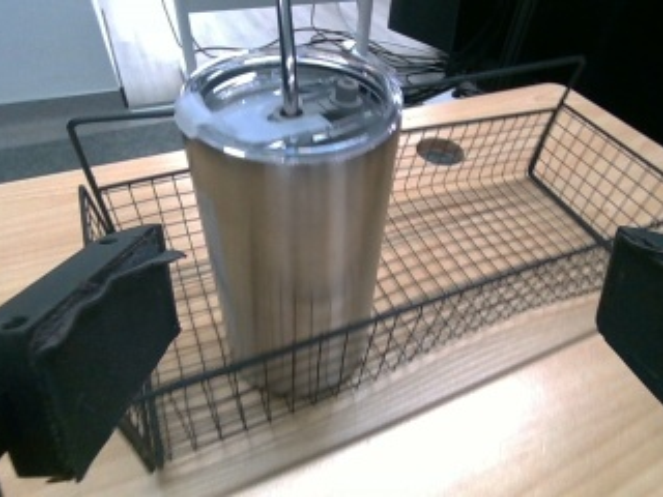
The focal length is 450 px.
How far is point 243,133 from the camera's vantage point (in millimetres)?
158

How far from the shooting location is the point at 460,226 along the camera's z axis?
1.224 feet

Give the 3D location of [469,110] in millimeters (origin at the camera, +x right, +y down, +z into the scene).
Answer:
(160, -160, 510)

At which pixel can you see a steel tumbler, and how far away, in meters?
[286,218], 0.165 meters

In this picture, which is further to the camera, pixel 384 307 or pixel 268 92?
pixel 384 307

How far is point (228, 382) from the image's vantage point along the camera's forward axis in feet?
0.881

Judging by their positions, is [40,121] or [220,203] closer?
[220,203]

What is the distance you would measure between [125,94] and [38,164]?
45.7 centimetres

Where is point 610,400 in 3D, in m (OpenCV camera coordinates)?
(0.174, 0.095, 0.269)

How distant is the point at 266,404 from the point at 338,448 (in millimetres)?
48

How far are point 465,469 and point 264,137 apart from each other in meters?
0.203

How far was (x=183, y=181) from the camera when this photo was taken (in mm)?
397

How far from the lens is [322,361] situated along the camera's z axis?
0.239 m

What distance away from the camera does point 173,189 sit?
1.272 ft

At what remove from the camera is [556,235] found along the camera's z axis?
37.1 centimetres

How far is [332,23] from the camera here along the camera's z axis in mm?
2330

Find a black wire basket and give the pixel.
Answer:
(585, 135)

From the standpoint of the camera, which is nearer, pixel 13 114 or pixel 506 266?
pixel 506 266

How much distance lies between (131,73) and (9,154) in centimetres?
60.7
